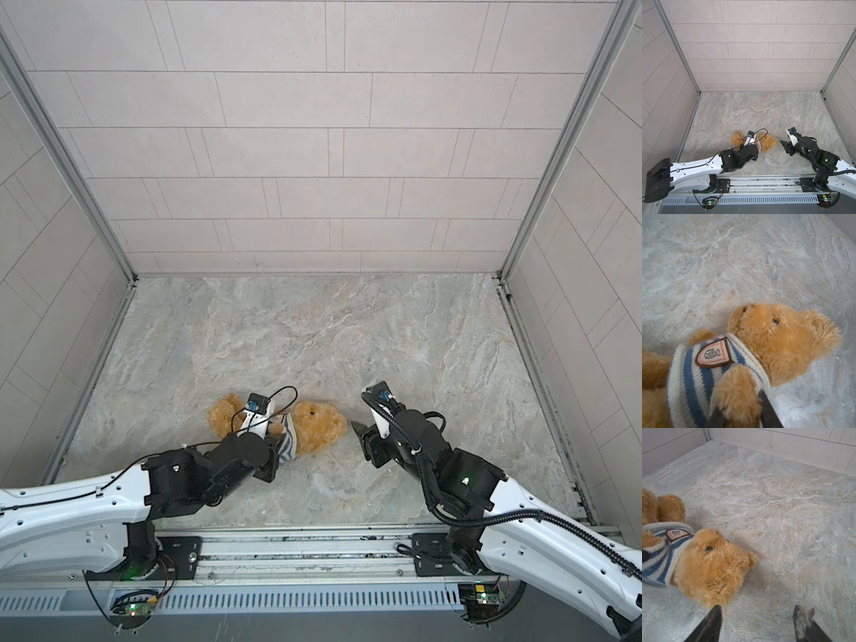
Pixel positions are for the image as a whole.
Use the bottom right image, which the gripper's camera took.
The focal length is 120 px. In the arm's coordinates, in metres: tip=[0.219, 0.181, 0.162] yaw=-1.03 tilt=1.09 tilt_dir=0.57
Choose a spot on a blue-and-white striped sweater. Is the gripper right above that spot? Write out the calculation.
Blue-and-white striped sweater: pixel (664, 564)
Where the gripper would land: (759, 625)
Gap right in the image ≈ -0.130 m
Gap up in the image ≈ 0.064 m
Image right, in the arm's axes = (cos(yaw), sin(yaw)) = (cos(-1.03), sin(-1.03)) = (0.515, -0.857)
Image up, in the arm's axes = (-sin(yaw), cos(yaw)) = (0.857, 0.515)
Move = gap right * image right + gap up * image up = -0.130 * (0.515, -0.857) + 0.064 * (0.857, 0.515) = (-0.012, 0.144) m
Target = tip + move = (0.219, 0.181) + (-0.012, 0.144) = (0.207, 0.325) m
Length of the move = sqrt((-0.012)^2 + 0.144^2) = 0.144 m
Lined up (within 0.02 m)? 0.144 >= 0.02, so no
